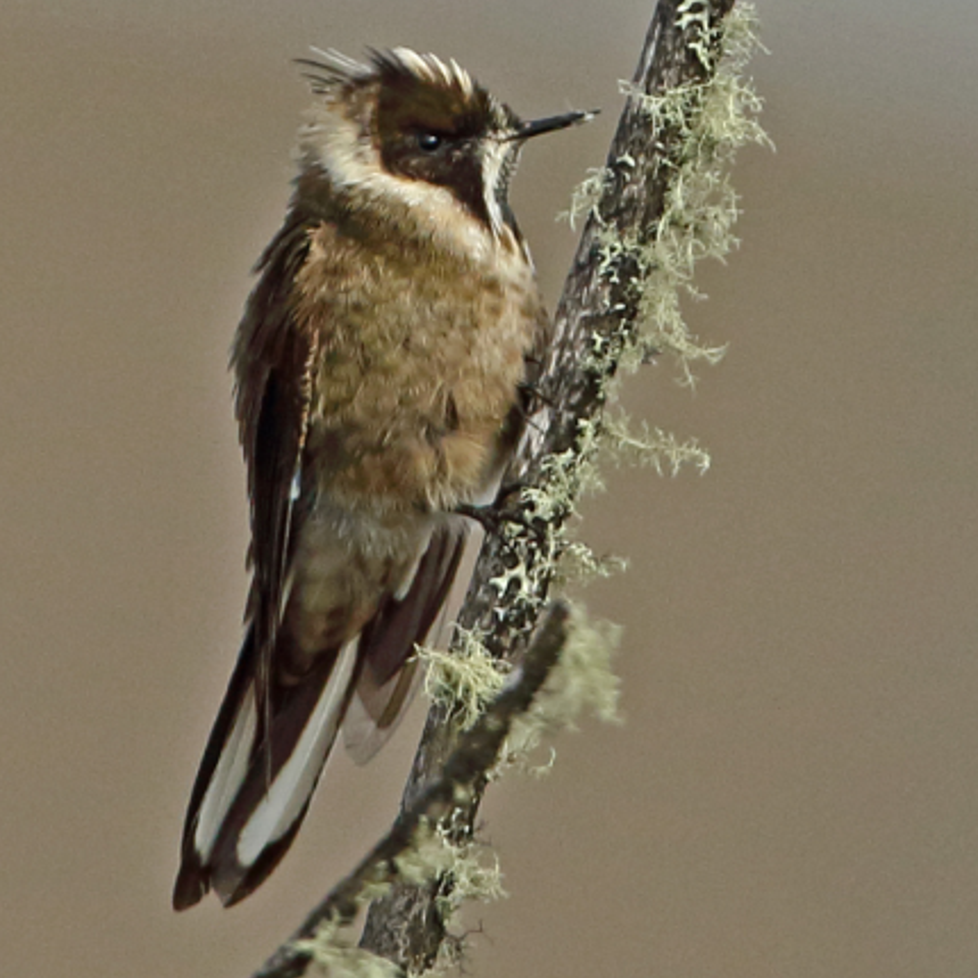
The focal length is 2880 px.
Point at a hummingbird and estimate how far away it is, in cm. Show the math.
Pixel: (365, 431)
Edges: (235, 901), (446, 62)
Size in pixels = √((446 - 235)² + (901 - 62)²) = 865 px
Physical size ≈ 10.3 cm
Depth = focal length × physical size / size in pixels = 2880 × 10.3 / 865 = 34.3 cm
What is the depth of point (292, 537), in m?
0.342
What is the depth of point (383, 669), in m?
0.346
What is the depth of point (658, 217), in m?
0.263
